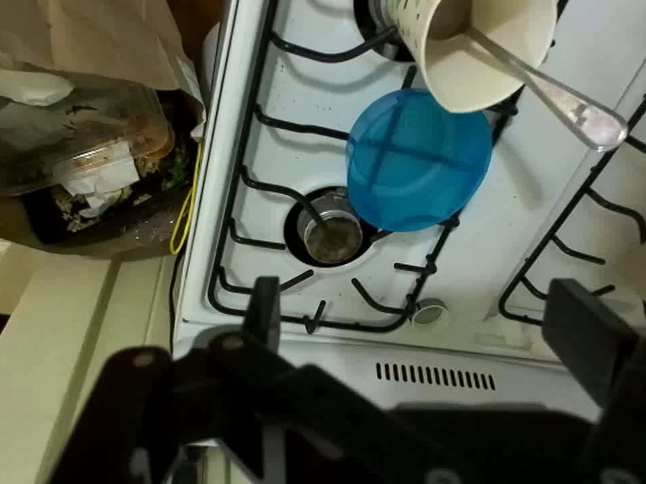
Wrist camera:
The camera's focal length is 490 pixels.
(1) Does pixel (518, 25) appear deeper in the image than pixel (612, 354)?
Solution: Yes
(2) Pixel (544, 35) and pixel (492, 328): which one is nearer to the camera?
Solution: pixel (544, 35)
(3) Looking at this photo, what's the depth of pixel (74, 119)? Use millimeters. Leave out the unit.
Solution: 587
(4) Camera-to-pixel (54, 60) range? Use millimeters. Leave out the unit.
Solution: 406
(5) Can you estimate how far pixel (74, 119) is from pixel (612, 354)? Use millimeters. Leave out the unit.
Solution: 616
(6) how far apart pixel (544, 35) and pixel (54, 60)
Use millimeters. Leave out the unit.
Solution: 380
